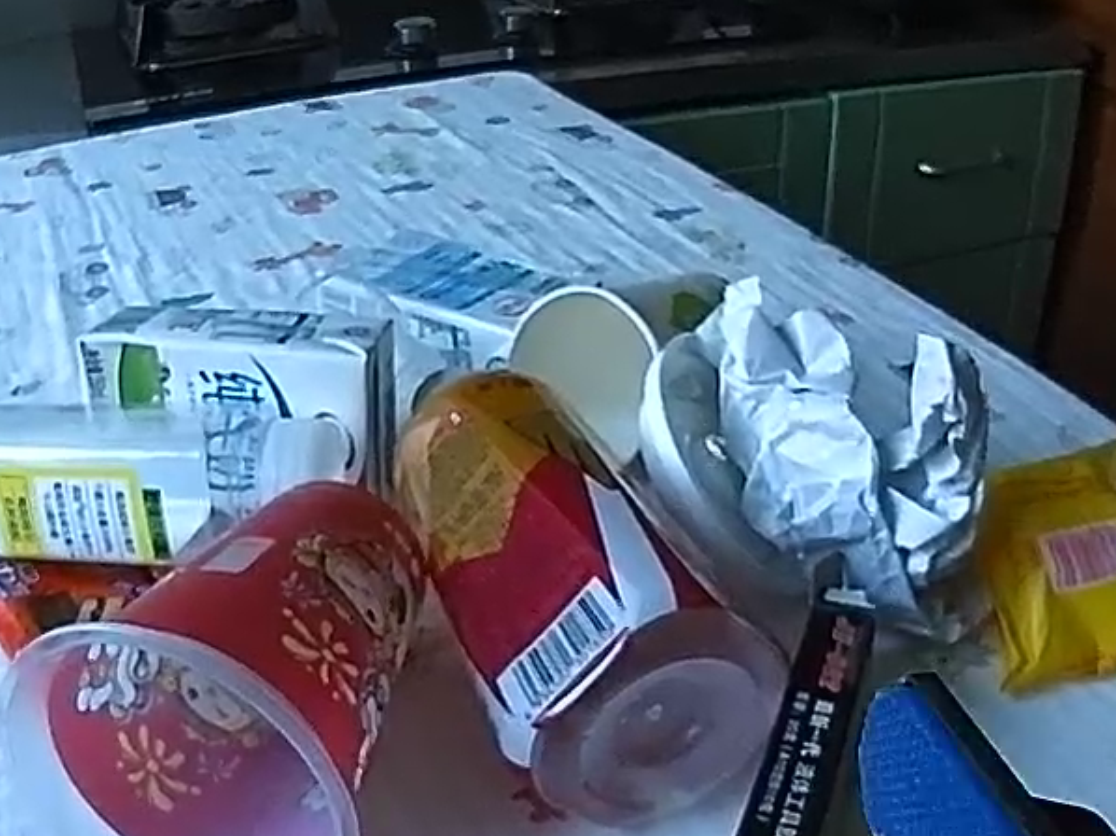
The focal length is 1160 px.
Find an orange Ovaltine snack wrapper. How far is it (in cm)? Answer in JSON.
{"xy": [1090, 590], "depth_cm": 30.4}
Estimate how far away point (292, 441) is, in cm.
36.2
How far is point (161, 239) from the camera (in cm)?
66.2
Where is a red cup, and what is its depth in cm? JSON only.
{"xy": [146, 691], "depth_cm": 29.7}
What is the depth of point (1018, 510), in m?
0.325
